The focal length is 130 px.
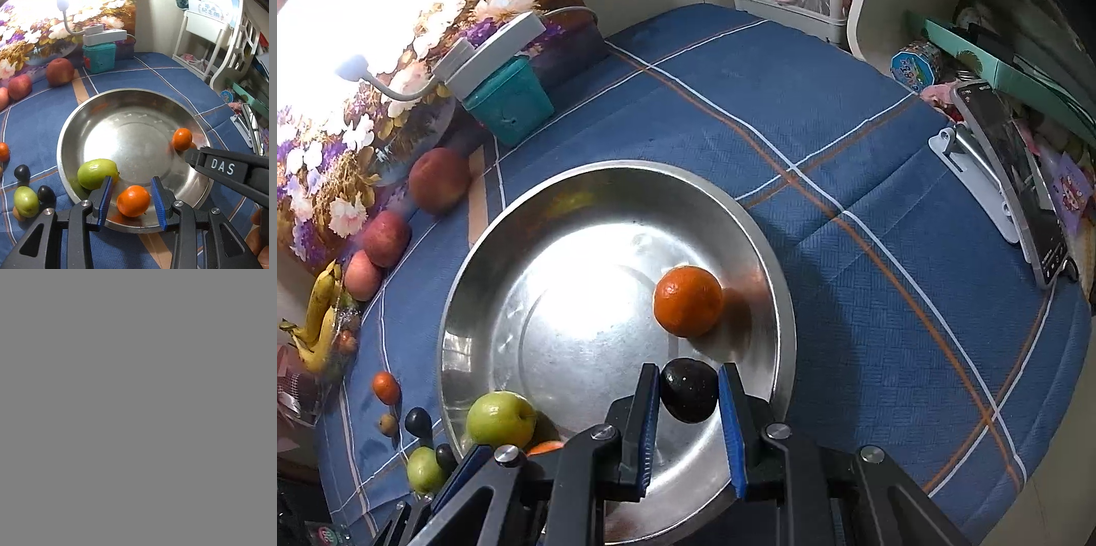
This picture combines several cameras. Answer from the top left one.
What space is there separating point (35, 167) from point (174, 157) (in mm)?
226

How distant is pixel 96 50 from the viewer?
0.259 meters

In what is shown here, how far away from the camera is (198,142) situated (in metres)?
0.202

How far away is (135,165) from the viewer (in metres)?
0.181

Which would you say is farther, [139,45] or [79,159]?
[139,45]

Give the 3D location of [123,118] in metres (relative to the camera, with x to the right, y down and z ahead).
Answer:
(-0.019, -0.029, 0.229)

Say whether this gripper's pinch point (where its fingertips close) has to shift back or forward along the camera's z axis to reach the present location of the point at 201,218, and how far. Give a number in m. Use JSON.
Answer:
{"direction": "back", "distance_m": 0.067}

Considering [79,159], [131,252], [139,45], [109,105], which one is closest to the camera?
[131,252]

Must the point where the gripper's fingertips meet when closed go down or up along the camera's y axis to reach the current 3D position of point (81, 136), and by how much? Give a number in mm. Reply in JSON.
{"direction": "up", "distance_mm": 44}

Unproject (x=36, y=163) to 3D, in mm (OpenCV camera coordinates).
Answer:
(-154, 42, 153)

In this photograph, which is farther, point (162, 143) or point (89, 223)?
point (162, 143)

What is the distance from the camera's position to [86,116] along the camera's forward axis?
0.646ft

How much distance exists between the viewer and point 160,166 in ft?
0.606

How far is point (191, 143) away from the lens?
0.675 ft

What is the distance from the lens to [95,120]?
209 mm

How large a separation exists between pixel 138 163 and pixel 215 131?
20.1 centimetres

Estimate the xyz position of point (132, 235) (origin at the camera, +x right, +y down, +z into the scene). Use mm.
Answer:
(-1, 124, 121)

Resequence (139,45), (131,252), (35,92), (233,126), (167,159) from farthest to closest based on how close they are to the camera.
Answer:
(139,45), (233,126), (35,92), (167,159), (131,252)

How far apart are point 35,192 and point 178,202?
0.612 feet

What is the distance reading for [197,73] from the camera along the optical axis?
46.8 centimetres

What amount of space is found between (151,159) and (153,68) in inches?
12.62

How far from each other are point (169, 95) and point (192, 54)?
573 mm

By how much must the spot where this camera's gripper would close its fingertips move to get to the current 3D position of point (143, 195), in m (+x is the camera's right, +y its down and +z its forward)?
(0.014, 0.018, -0.005)

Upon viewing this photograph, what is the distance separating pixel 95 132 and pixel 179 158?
0.473 feet

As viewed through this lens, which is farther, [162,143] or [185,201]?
[162,143]

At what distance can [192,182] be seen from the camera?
0.167 m

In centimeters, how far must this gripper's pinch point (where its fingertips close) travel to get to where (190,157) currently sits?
7.4
